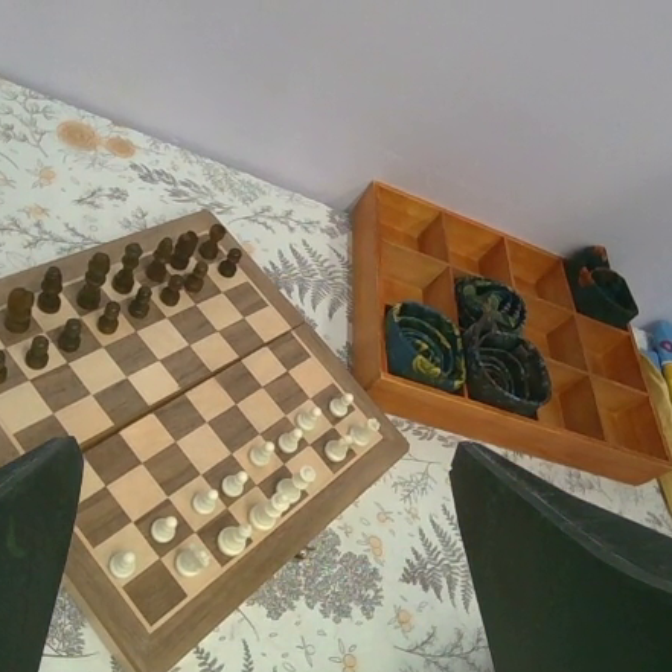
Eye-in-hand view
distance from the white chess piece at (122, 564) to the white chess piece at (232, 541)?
7.5 centimeters.
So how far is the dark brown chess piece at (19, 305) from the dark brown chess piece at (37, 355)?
3.6 centimeters.
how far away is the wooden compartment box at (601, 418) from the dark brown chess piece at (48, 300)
53.2 centimeters.
